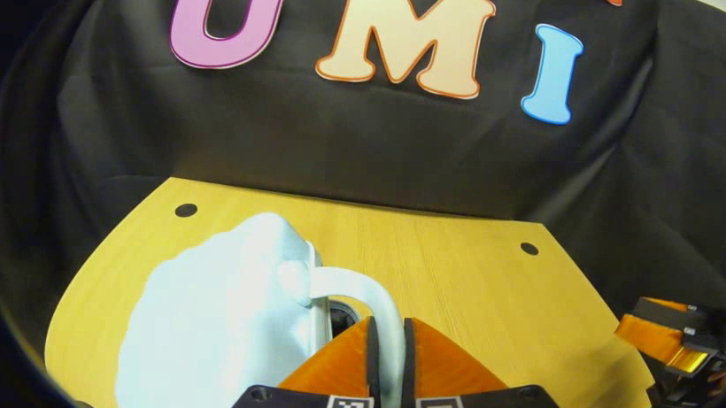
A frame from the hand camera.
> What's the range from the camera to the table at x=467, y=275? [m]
Its depth is about 0.528 m.
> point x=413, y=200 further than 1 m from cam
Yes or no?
no
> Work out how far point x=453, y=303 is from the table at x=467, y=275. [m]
Roughly 0.090 m in a straight line.
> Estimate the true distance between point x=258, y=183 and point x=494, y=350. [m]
Roughly 0.656 m in a straight line.
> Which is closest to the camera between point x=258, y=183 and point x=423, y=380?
Point x=423, y=380 is closer to the camera.
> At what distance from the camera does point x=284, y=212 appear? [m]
It's 0.633 m away.
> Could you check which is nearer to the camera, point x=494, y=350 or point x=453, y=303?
Point x=494, y=350 sits closer.
